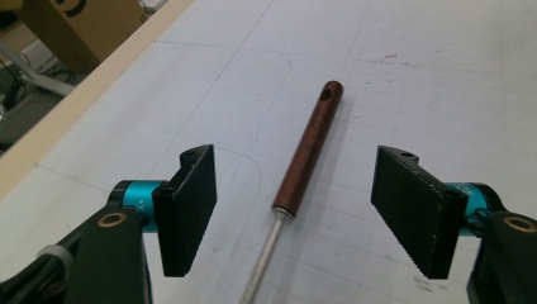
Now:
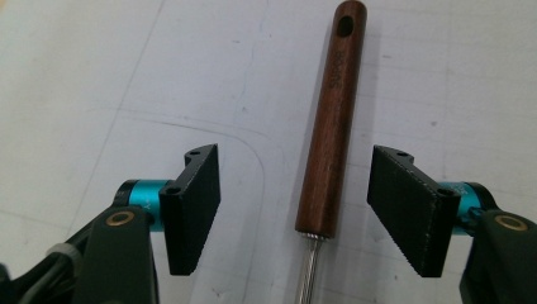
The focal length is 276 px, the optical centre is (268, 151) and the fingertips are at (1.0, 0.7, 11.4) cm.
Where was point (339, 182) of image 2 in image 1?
[304, 182]
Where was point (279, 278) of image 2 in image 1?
[258, 245]
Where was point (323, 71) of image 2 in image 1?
[309, 121]
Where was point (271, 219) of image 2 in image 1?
[260, 208]
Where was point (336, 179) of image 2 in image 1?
[302, 179]
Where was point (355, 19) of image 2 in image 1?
[333, 91]
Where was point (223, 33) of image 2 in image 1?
[252, 95]
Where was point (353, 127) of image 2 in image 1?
[323, 155]
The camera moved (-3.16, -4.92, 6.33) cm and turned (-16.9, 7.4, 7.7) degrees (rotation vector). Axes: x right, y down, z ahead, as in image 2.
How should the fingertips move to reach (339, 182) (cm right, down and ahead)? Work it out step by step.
Same point in image 1: (304, 182)
Lens distortion: small
Without the rotation = (304, 182) rotated by (16.9, -7.4, -7.7) degrees = (267, 97)
Disparity in y = 97 − 182 = -85 px
Pixels from centre = 97 − 151 = -54 px
Depth = (focal length × move down − pixels from centre × move ahead) / disparity = (276 × (-4.92) − (-54) × 6.33) / (-85) = (-1357.92 − (-341.82)) / (-85) = -1016.1 / (-85) = 12.0 cm
Right of the camera = (x − centre x) × depth / focal length = (339 − 268) × 12.0 / 276 = 3.1 cm
Down from the camera = (y − centre y) × depth / focal length = (182 − 151) × 12.0 / 276 = 1.3 cm
Offset = (right, down, depth) − fingertips = (3.1, 1.3, 12.0) − (1.0, 0.7, 11.4) = (2.1, 0.6, 0.6) cm
Between the fingers? maybe
